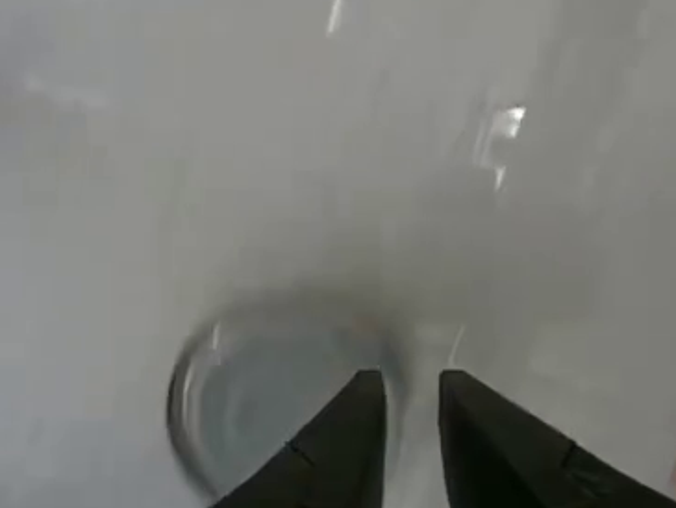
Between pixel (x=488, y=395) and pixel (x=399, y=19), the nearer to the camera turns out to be pixel (x=488, y=395).
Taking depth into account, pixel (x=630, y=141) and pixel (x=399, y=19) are 9.7 centimetres apart.
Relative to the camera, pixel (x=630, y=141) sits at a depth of 21.9 centimetres.
